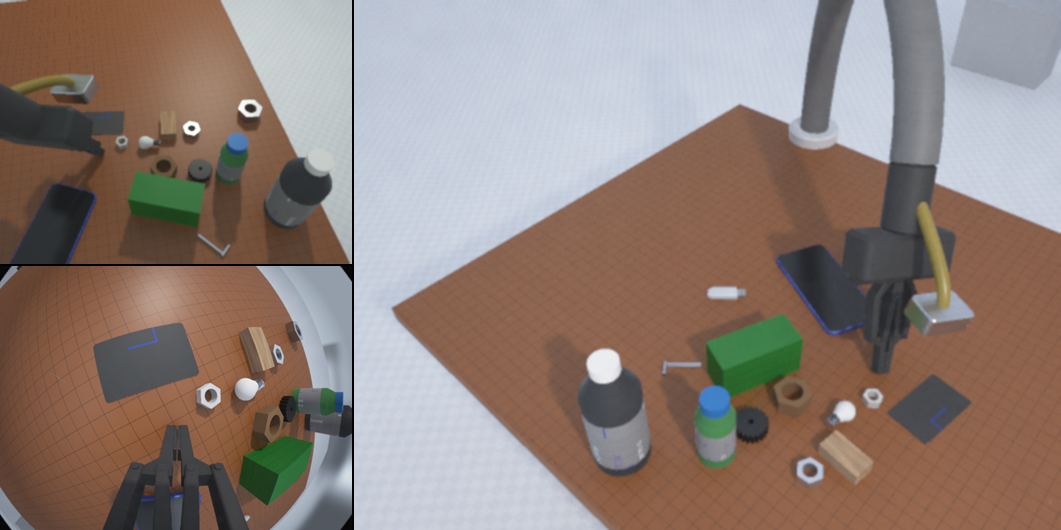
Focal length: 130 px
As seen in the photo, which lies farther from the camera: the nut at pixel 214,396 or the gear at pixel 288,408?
The gear.
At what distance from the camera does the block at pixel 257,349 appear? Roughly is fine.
Roughly 5 inches.
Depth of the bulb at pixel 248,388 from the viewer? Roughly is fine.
Roughly 4 inches.
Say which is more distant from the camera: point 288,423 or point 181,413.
Point 288,423.
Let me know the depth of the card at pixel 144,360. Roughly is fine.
Roughly 4 inches.
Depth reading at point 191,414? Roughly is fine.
Roughly 5 inches.
